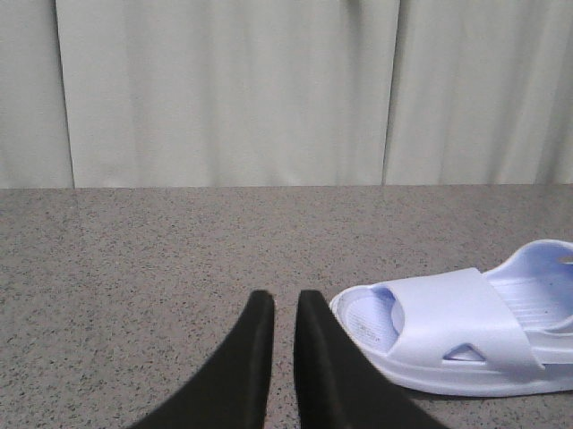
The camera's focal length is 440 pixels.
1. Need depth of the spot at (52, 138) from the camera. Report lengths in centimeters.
It's about 56.4 cm away.
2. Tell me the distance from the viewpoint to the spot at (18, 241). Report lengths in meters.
I'd say 0.468 m.
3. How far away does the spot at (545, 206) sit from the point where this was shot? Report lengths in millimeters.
Its depth is about 643 mm.
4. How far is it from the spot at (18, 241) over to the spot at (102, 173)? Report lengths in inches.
Just about 6.0 in.
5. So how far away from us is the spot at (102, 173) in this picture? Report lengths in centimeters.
59.3 cm, roughly.
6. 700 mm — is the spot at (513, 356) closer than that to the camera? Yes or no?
yes
